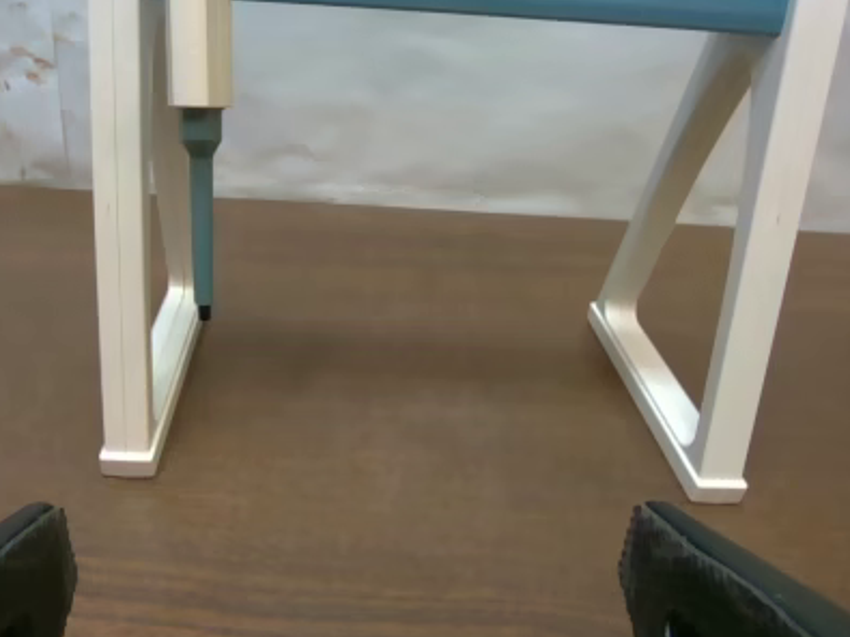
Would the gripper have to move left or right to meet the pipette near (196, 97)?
Easy: left.
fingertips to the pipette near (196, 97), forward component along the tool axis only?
That'd be 180 mm.
